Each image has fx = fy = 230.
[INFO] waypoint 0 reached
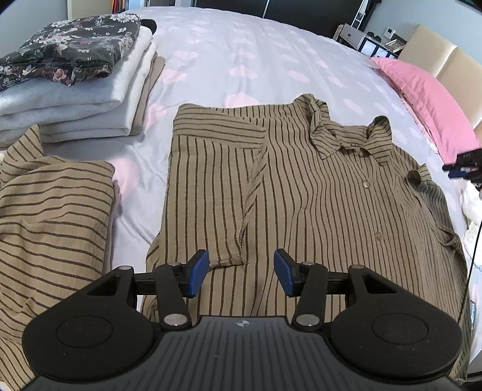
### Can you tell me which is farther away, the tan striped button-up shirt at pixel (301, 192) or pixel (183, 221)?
the tan striped button-up shirt at pixel (301, 192)

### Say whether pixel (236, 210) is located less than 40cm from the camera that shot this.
yes

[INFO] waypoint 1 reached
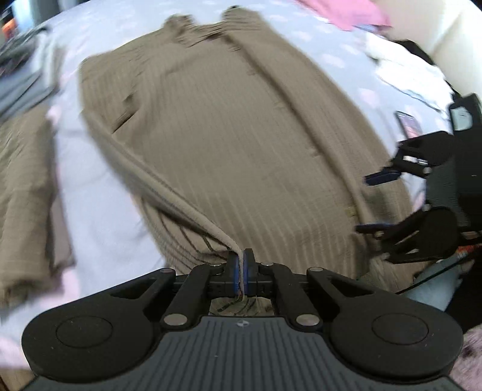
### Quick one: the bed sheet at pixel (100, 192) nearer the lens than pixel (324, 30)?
yes

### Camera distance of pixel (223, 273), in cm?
10.5cm

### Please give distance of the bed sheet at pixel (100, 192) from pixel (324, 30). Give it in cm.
86.3cm

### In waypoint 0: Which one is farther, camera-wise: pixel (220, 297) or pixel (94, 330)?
pixel (220, 297)

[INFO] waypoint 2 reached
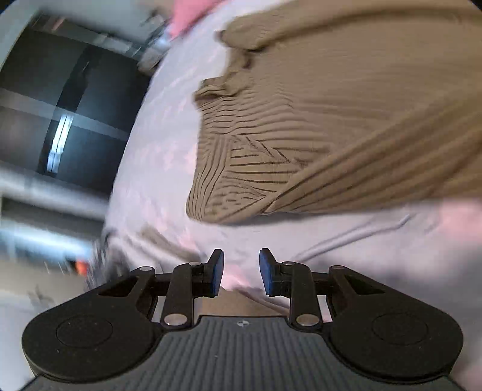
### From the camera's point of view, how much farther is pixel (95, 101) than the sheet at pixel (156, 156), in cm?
102.0cm

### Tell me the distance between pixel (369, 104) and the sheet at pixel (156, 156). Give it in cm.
64.5cm

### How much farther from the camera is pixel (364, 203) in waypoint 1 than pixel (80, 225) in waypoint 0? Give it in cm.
14.5cm

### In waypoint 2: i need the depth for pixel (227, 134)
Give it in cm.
34.7cm

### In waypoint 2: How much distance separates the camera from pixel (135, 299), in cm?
6.8cm

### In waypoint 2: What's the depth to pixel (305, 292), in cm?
7.7cm

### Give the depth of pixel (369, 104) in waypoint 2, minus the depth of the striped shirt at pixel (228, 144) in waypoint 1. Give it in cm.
-11.9cm

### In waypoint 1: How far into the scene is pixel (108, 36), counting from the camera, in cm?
44.1cm

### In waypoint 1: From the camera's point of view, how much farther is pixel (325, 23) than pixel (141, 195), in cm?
40.7cm

